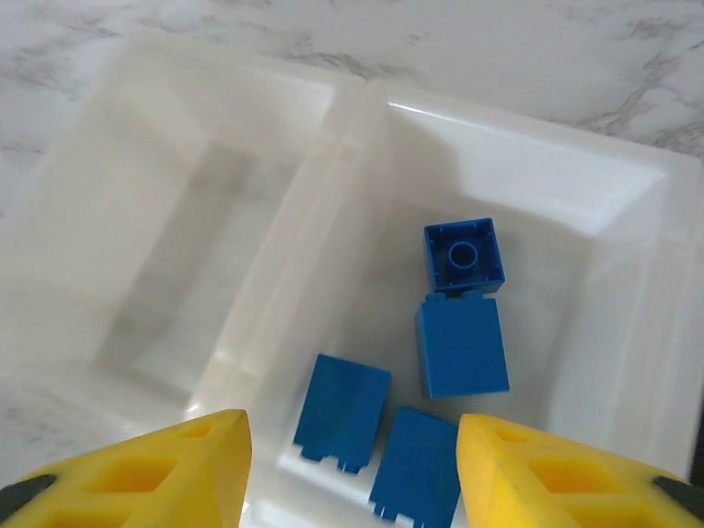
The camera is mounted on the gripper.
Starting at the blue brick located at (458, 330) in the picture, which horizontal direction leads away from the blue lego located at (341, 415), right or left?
right
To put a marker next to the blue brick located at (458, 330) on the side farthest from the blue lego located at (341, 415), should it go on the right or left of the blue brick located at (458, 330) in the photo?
right
